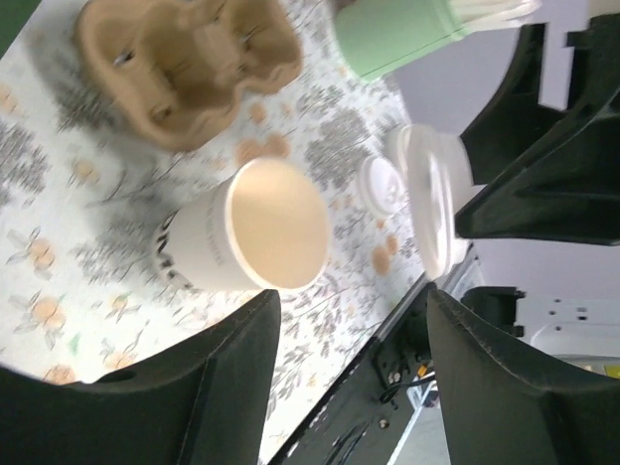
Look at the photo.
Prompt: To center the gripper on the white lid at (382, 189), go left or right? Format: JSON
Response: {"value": "right"}

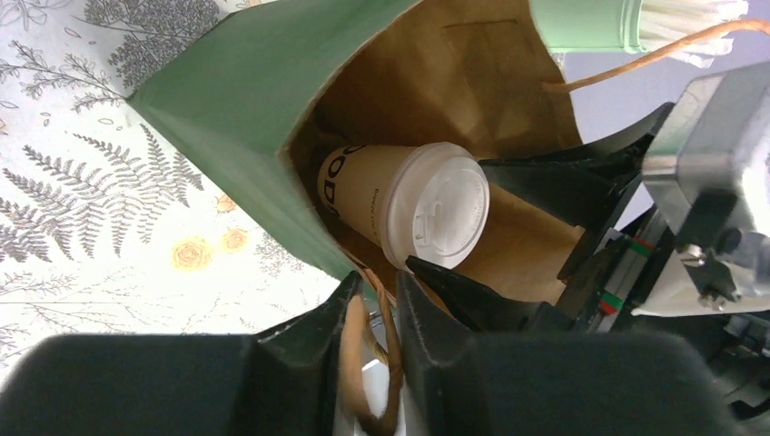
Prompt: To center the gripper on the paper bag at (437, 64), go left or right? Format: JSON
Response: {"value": "right"}

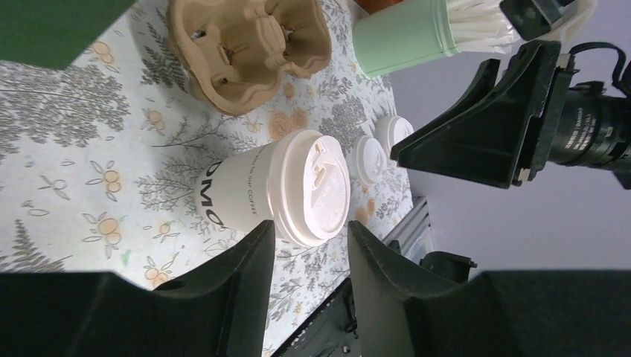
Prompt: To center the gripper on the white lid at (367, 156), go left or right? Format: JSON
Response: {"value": "right"}

